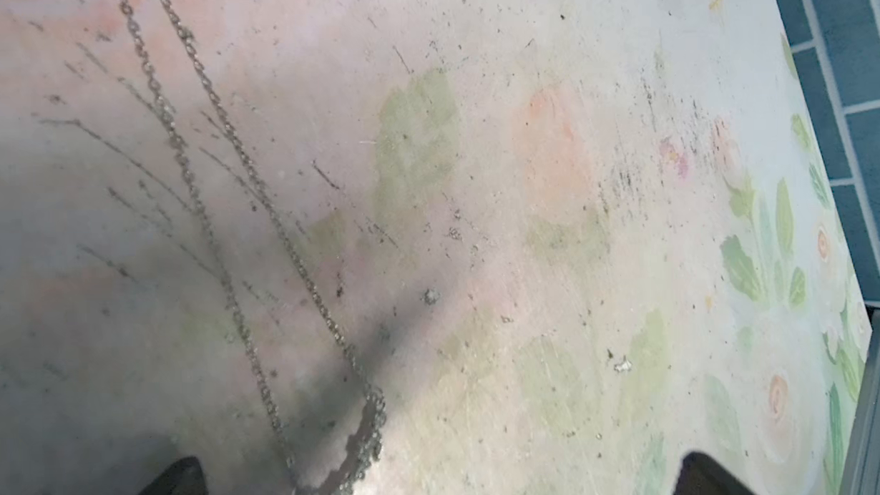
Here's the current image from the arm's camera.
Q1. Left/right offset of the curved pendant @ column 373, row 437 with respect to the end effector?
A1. I'd say 0.017 m to the left.

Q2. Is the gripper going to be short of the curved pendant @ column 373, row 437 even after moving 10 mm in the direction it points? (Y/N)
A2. Y

